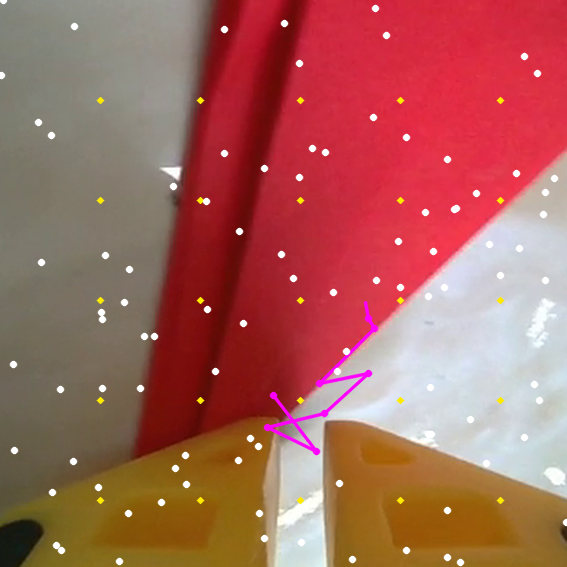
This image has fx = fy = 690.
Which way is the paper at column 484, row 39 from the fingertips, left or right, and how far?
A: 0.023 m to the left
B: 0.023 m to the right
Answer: B
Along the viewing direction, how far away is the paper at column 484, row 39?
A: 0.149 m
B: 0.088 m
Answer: B
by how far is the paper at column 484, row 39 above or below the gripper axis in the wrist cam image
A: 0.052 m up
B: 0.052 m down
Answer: A
